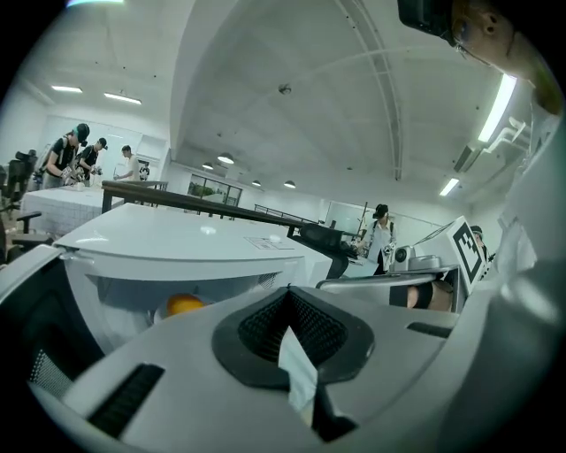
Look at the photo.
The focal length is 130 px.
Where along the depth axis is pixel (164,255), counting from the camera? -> Its depth is about 10.2 cm.
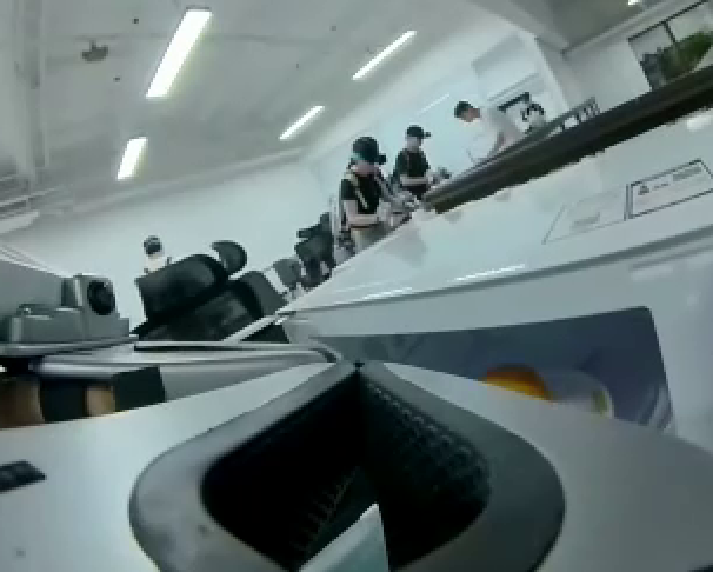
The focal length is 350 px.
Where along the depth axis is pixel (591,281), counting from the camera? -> Its depth is about 14.0 cm.
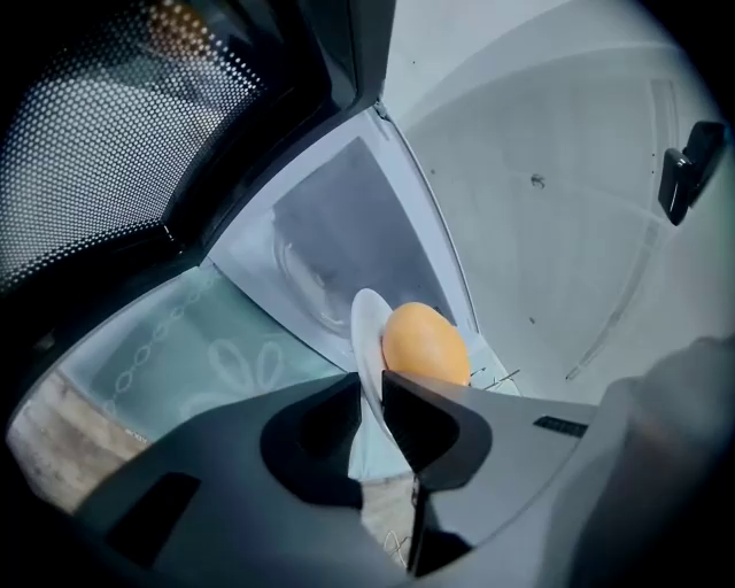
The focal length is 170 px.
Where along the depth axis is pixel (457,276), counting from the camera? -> Its depth is about 20.9 cm.
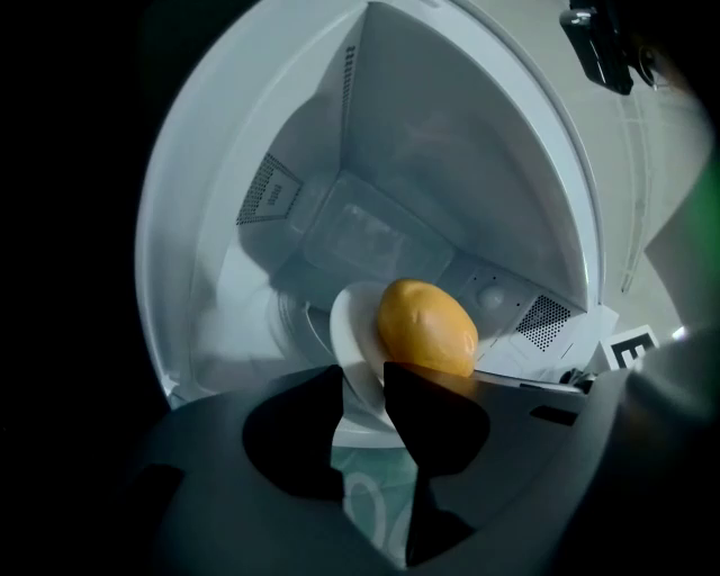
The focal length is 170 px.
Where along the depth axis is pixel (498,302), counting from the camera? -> Its depth is about 21.0 cm.
